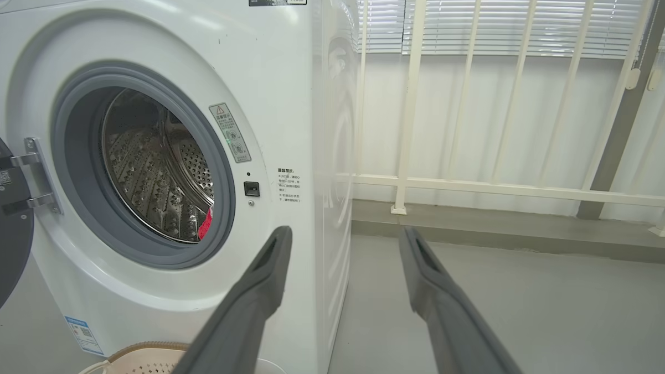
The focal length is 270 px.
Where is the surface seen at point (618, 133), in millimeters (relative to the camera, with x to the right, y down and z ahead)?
(1194, -227, 1091)

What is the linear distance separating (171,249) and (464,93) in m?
1.221

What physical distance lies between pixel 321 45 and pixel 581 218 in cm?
157.2

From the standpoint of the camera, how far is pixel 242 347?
0.059 meters

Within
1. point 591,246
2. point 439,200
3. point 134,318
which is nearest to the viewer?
point 134,318

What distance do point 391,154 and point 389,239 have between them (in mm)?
422

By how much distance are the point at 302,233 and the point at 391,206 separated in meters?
1.032

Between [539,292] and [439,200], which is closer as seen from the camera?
[539,292]

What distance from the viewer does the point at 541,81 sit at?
111.5cm

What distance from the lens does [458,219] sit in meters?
1.259

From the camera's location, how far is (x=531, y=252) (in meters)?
1.102

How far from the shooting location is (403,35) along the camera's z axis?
1.201 meters

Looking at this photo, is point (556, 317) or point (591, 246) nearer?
point (556, 317)

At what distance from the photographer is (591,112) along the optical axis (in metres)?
1.115

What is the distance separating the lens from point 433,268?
3.42 inches

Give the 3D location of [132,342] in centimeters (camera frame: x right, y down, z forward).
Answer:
(-43.1, 33.4, 54.6)

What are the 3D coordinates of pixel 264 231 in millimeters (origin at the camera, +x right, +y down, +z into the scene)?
(-105, 68, 410)

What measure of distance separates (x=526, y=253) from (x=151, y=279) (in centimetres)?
131.7

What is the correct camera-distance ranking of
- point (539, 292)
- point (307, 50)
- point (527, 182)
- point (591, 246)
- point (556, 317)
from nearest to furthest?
point (307, 50) → point (556, 317) → point (539, 292) → point (591, 246) → point (527, 182)

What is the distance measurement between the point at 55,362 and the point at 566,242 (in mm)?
1733

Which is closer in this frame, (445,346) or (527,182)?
(445,346)

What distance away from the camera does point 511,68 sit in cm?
115.0

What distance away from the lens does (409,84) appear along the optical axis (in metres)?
1.155
